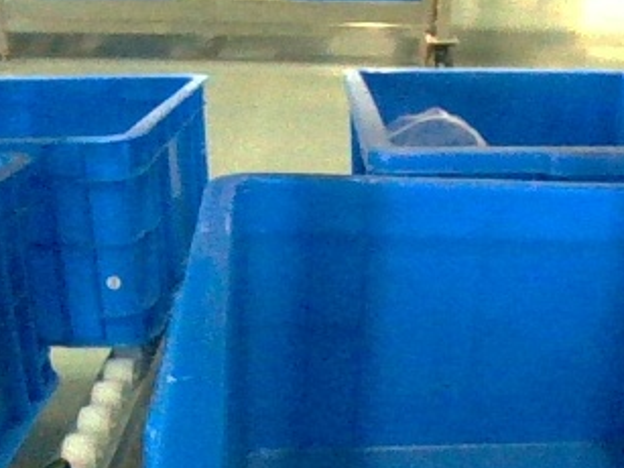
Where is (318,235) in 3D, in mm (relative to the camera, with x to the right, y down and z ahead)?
(3, 1, 421)

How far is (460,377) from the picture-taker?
45.6 centimetres

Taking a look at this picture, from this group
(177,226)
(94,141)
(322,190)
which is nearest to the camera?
(322,190)

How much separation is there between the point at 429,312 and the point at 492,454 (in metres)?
0.098

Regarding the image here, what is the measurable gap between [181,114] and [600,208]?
1.496 feet

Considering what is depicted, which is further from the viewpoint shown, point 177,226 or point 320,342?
point 177,226

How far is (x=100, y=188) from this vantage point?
595 mm

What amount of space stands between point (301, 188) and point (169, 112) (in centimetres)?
34.0

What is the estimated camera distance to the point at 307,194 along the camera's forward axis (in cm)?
41.4

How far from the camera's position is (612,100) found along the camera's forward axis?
973mm

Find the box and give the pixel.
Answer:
[549,418]

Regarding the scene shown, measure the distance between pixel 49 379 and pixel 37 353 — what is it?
0.126 feet

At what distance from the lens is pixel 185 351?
0.242 meters

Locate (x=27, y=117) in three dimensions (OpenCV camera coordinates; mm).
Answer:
(-326, -133, 986)

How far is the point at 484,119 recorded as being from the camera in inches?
38.23

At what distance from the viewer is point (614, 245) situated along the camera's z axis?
43.8 cm

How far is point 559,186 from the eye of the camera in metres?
0.428
